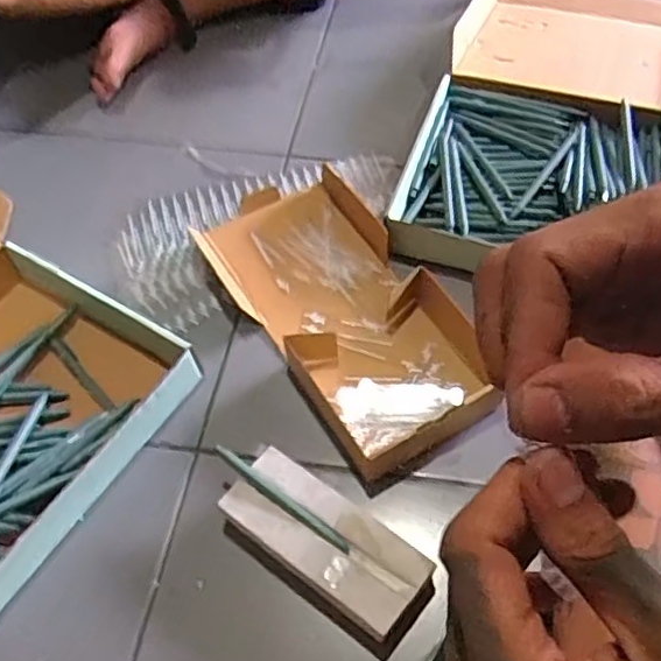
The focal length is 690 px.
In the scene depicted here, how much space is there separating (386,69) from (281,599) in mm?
712

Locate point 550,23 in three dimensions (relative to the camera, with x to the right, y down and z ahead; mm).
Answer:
(300, -410, 967)

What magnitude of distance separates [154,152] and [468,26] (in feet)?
1.412

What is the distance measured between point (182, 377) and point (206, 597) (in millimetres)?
204

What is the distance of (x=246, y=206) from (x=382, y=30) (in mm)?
367

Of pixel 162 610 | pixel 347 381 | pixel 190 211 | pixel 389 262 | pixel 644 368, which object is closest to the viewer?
pixel 644 368

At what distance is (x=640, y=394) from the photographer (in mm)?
169

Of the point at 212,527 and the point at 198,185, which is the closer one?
the point at 212,527

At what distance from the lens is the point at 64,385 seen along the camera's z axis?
0.698 m

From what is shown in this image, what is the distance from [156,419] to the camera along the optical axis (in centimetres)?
64.5

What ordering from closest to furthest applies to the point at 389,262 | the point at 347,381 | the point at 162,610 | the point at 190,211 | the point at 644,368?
1. the point at 644,368
2. the point at 162,610
3. the point at 347,381
4. the point at 389,262
5. the point at 190,211

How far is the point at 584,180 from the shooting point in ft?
2.495

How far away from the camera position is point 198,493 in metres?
0.621

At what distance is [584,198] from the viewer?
0.749m

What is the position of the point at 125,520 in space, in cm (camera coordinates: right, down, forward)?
(-18.6, 17.5, 63.2)

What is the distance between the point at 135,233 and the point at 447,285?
357 mm

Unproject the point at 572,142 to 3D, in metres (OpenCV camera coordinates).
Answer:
(0.277, -0.211, 0.795)

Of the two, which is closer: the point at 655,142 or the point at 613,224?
the point at 613,224

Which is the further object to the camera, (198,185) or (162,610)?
(198,185)

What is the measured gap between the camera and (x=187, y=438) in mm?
669

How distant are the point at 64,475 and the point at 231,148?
457mm

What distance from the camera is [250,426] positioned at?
0.678 metres

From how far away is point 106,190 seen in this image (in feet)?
2.739
